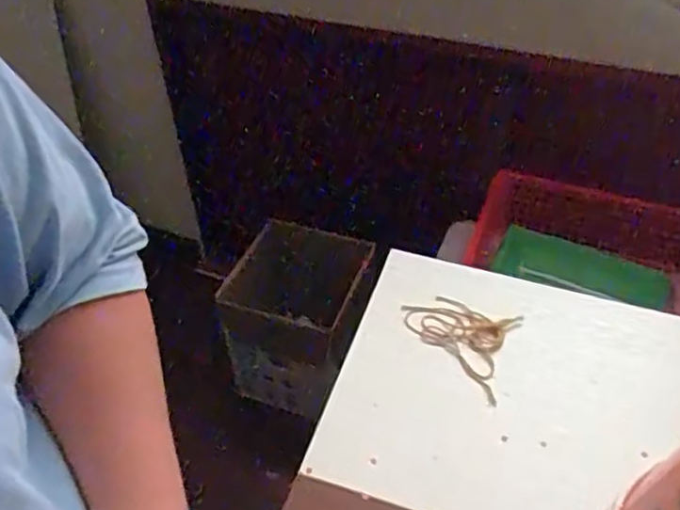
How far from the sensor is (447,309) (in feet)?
2.213

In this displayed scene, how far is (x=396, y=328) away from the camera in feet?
2.163

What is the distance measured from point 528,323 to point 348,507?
0.262m

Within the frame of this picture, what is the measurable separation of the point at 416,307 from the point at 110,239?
1.233 ft

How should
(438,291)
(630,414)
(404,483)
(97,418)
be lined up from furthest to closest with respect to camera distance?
(438,291), (630,414), (404,483), (97,418)

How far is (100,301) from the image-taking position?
1.196 ft

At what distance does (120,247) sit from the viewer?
1.247ft

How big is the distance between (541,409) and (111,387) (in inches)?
15.82

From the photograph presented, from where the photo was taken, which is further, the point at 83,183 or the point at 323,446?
the point at 323,446

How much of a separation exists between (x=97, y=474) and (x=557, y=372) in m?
0.447

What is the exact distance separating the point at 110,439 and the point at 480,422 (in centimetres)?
35.2

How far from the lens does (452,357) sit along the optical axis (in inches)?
25.15

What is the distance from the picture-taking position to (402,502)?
53.9 cm

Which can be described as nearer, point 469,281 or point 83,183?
point 83,183

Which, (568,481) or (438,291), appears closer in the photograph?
(568,481)

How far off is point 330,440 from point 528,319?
0.242 m

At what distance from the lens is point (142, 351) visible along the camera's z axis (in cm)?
37.4

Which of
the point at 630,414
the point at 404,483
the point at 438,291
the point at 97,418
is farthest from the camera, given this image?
the point at 438,291

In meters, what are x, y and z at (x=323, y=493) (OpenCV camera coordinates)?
(-0.013, 0.197, 0.544)

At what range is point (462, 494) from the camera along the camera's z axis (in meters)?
0.543

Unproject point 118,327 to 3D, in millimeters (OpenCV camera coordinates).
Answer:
(-124, 41, 369)

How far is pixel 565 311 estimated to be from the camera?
0.680 m

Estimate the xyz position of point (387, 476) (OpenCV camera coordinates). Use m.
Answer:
(0.040, 0.187, 0.554)
